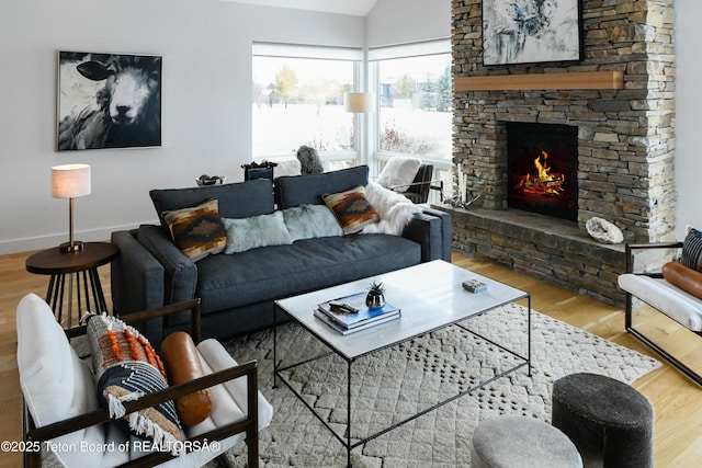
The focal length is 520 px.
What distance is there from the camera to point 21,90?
5102 mm

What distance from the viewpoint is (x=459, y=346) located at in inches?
128

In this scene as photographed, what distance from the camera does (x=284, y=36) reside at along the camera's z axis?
6.72m

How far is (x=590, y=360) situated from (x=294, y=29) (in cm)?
553

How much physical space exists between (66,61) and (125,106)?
0.69 meters

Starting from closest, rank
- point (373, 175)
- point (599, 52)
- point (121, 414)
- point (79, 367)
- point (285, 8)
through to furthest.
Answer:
1. point (121, 414)
2. point (79, 367)
3. point (599, 52)
4. point (285, 8)
5. point (373, 175)

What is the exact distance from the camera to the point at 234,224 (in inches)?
145

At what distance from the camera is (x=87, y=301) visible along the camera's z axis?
3.48 metres

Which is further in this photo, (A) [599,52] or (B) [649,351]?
(A) [599,52]

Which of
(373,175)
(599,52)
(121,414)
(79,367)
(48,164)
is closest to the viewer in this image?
(121,414)

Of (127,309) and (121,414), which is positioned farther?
(127,309)

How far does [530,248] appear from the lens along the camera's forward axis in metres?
4.53

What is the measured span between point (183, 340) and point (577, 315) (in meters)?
2.85

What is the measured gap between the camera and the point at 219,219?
3.61 metres

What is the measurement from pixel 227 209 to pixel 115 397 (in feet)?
7.57

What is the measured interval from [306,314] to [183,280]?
0.80m

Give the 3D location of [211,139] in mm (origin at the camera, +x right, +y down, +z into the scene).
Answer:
(-1720, -1160, 6336)

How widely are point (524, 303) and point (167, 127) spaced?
4395mm

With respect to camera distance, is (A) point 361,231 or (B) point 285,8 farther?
(B) point 285,8

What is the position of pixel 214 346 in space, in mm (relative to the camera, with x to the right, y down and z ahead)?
(-625, 517, 2359)

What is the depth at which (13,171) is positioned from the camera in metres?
5.20

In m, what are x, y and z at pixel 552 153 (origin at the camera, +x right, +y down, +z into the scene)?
(1.84, -0.73, 4.71)

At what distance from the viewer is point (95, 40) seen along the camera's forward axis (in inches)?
213
